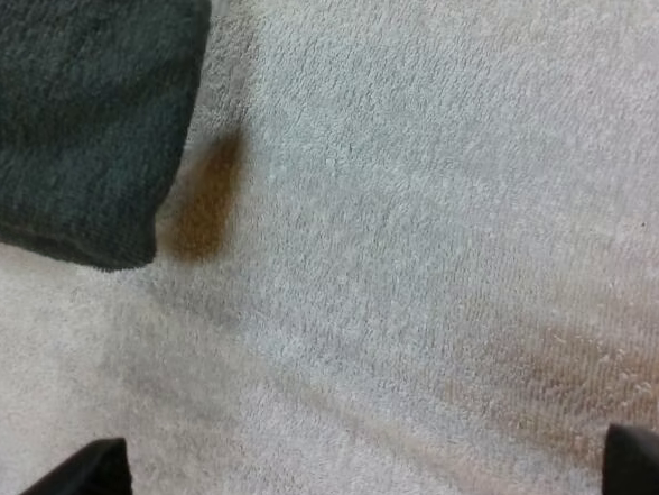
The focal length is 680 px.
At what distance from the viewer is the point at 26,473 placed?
0.44 metres

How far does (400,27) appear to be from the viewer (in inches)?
13.66

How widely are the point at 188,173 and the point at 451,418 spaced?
0.20m

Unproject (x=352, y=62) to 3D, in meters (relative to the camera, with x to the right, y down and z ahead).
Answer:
(0.012, -0.096, 0.357)

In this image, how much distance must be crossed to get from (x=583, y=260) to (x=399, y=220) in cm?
8.7

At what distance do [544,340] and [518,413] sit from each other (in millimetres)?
34

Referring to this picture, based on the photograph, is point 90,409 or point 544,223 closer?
point 544,223

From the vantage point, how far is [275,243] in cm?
36.6

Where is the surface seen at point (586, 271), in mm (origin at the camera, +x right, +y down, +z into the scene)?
(110, 10, 294)

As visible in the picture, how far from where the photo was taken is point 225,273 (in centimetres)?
37.9

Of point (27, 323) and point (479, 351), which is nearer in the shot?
point (479, 351)

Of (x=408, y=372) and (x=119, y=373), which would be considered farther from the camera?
(x=119, y=373)

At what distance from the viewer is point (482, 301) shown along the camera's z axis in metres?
0.31

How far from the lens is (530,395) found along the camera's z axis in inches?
11.76

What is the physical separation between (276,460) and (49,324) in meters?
0.19

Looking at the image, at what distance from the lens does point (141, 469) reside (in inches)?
15.53

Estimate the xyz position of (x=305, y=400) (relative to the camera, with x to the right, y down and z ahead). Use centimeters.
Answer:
(-1.2, 7.8, 34.9)

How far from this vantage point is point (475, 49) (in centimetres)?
32.8

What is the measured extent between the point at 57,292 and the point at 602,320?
32.7 cm

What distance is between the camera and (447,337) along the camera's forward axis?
318mm
